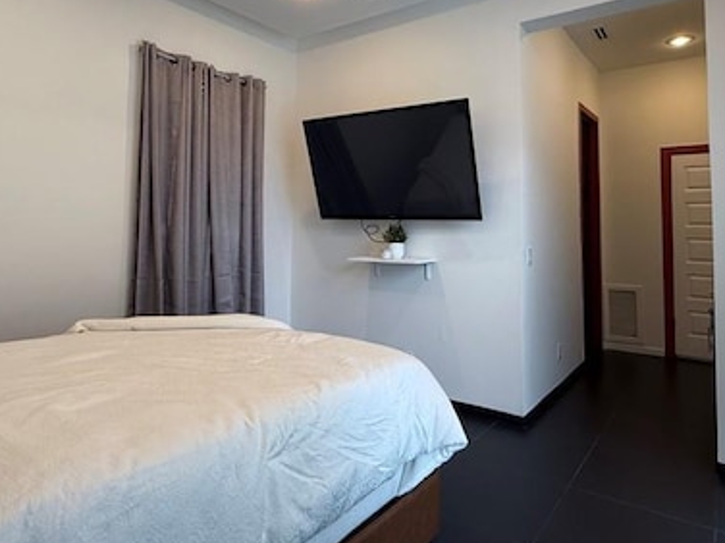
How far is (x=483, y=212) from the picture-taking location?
3164mm

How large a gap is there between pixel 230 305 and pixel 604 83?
4154mm

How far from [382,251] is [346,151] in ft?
2.52

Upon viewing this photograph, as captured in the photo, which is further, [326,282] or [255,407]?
[326,282]

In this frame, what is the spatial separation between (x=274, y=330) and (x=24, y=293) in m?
1.36

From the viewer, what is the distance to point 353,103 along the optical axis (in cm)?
365

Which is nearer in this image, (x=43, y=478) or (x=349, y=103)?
(x=43, y=478)

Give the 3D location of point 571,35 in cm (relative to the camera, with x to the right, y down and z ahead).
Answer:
(171, -195, 375)

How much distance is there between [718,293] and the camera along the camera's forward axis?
246cm

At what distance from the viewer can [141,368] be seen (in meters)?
1.76

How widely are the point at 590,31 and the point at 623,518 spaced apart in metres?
3.38

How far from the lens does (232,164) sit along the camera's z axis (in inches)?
133

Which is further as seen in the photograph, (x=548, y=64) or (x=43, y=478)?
(x=548, y=64)

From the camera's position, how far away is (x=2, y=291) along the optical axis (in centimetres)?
253

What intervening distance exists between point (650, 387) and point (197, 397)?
141 inches

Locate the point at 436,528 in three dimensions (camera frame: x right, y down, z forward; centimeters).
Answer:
(29, 97, 209)

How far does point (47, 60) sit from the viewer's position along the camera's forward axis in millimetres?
2555

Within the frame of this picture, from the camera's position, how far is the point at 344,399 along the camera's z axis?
1.62 m

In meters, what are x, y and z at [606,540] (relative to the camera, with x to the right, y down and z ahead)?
(0.97, 1.03, 2.11)

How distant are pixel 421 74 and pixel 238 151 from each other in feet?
4.64

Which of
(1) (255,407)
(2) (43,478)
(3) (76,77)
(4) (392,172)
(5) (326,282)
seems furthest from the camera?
(5) (326,282)

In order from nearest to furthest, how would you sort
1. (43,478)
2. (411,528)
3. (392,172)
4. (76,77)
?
(43,478) → (411,528) → (76,77) → (392,172)

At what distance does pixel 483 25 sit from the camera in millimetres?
3020
